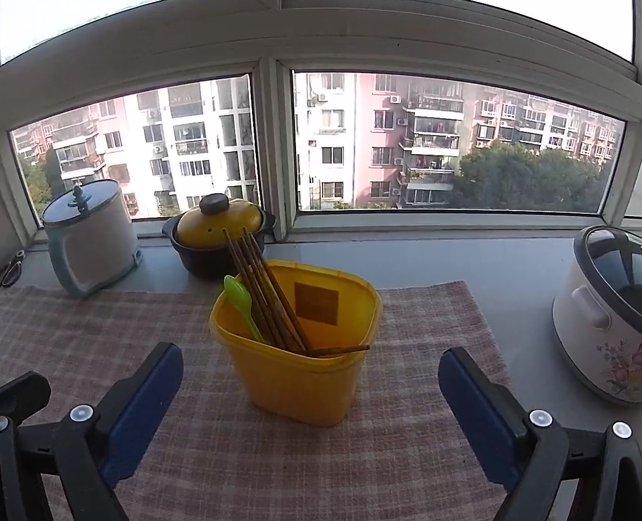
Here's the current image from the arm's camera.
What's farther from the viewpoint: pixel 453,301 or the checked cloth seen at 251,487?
pixel 453,301
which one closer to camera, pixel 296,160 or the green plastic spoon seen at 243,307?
the green plastic spoon seen at 243,307
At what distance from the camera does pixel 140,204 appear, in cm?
65.1 centimetres
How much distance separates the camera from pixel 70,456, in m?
0.050 metres
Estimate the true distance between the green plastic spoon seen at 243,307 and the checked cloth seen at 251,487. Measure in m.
0.189 metres
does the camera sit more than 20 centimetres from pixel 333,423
yes
